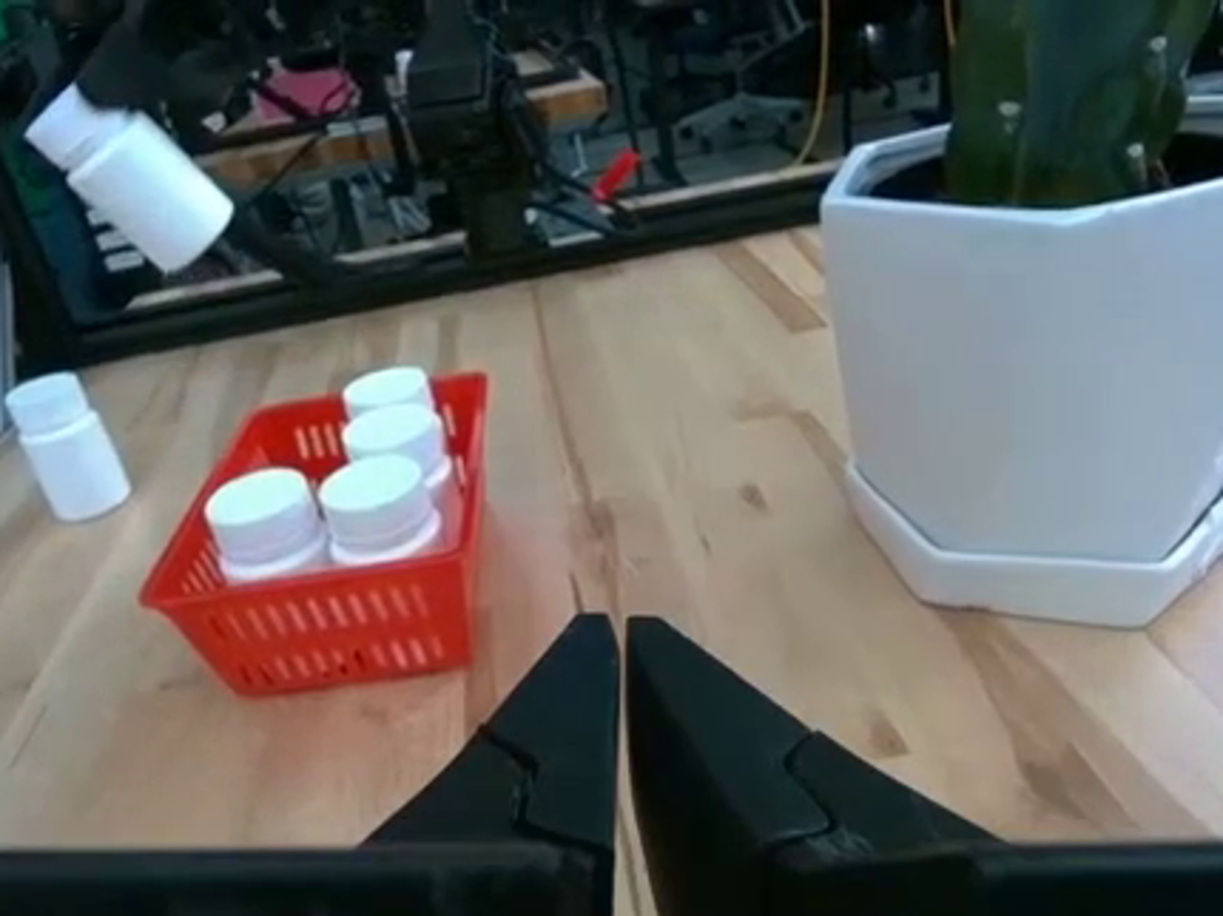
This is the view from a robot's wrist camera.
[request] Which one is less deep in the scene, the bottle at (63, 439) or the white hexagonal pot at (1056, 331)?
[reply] the white hexagonal pot
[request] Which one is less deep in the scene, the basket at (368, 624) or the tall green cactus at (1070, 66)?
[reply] the tall green cactus
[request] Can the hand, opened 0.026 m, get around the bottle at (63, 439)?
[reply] no
